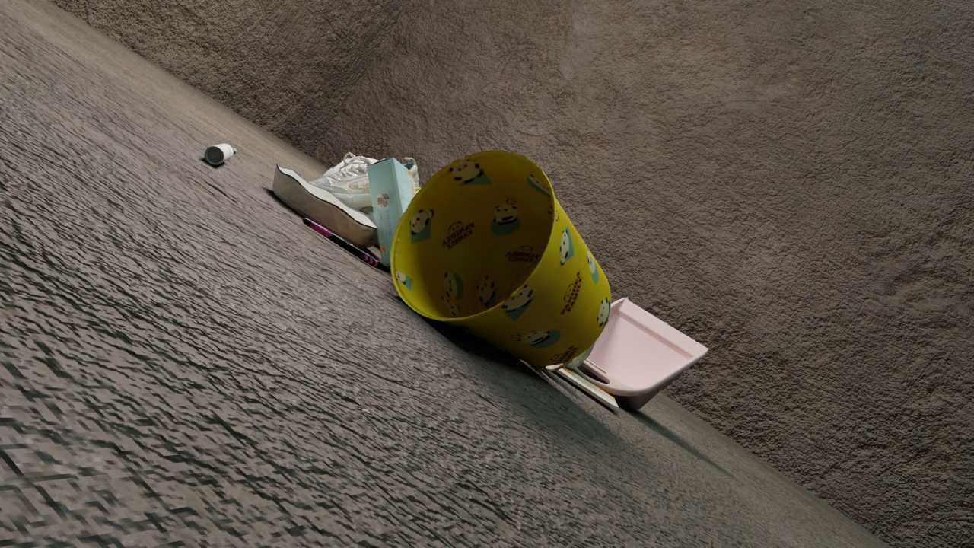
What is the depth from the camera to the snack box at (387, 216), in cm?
110.6
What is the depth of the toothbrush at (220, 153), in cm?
105.8
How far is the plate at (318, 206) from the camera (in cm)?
113.0
